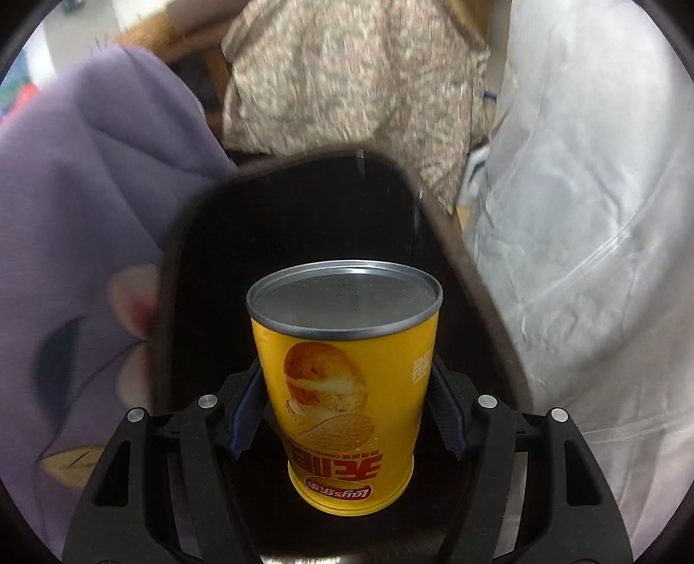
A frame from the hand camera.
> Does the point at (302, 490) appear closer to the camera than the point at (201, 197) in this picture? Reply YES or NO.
YES.
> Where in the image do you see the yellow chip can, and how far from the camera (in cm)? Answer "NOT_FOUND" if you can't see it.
(347, 368), 7.1 centimetres
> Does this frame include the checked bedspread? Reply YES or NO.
NO.
